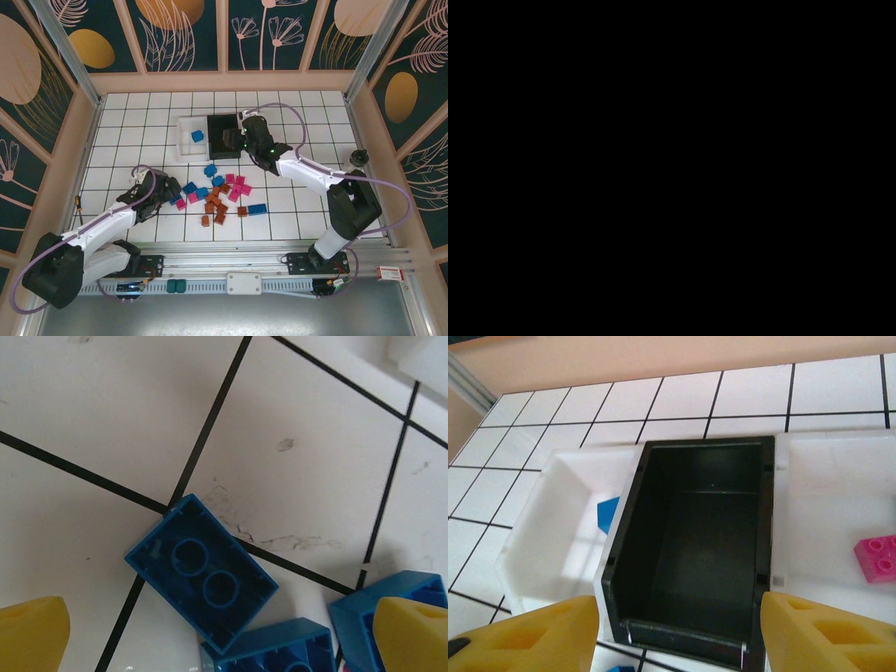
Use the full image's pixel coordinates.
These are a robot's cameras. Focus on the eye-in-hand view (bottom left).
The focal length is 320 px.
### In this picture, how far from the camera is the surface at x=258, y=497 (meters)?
0.146 m

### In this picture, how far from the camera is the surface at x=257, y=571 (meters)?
0.121 m

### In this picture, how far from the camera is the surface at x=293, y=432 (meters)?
0.155 m

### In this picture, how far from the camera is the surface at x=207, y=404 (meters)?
0.141 m

